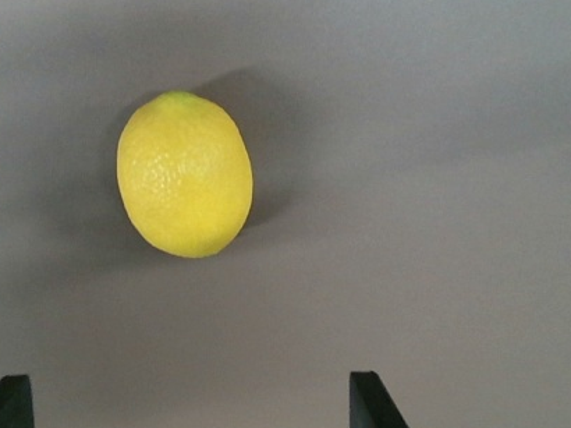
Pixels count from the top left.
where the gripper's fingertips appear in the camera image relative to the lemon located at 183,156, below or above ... below
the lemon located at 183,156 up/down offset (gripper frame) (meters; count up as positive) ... 0.062
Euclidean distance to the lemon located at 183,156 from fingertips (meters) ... 0.104
